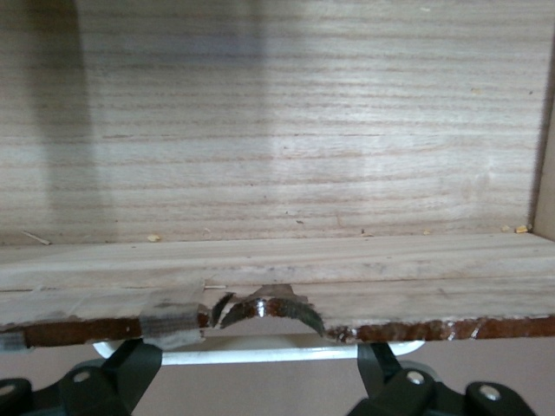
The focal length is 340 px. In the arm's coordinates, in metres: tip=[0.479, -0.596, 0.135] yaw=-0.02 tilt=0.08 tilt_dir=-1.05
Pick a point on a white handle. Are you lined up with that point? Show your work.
White handle: pixel (260, 348)
Going straight down, the gripper lands at: (261, 292)
Offset right in the image: about 0.000 m
Offset up in the image: about -0.016 m
Image right, in the arm's axes = (cos(yaw), sin(yaw)) = (cos(-0.02), sin(-0.02)) = (1.000, -0.020)
Image up, in the arm's axes = (-sin(yaw), cos(yaw)) = (0.020, 1.000)
Move = offset right * image right + offset up * image up = 0.000 * (1.000, -0.020) + (-0.016) * (0.020, 1.000) = (0.000, -0.016) m
Target = tip + move = (0.479, -0.596) + (0.000, -0.016) = (0.479, -0.612) m
Length of the move = sqrt(0.000^2 + (-0.016)^2) = 0.016 m
Lined up (within 0.02 m)? 0.016 < 0.02, so yes
